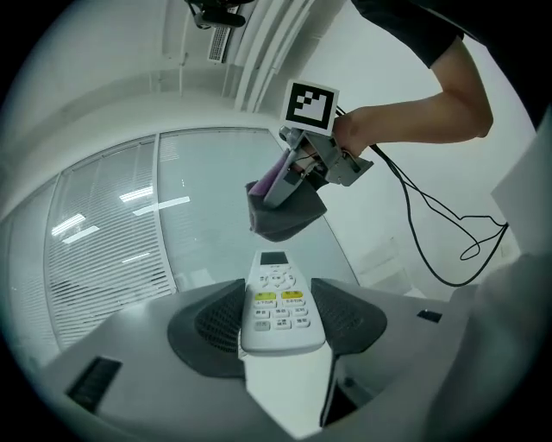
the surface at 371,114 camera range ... 11.9cm
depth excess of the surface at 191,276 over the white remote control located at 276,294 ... 45.9cm
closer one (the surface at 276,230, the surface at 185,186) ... The surface at 276,230
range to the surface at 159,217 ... 58.0cm
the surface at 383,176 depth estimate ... 70.8cm
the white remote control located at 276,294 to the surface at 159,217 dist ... 81.4cm
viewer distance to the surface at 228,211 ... 75.7cm
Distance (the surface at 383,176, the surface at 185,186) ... 128.8cm
